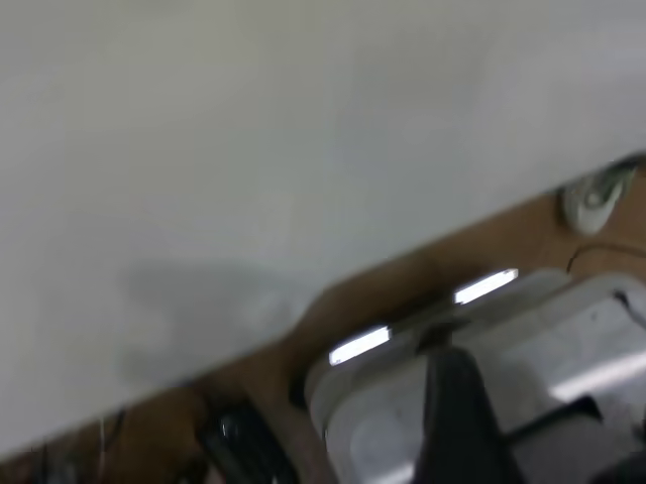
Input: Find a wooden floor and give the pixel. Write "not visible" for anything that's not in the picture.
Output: column 486, row 252
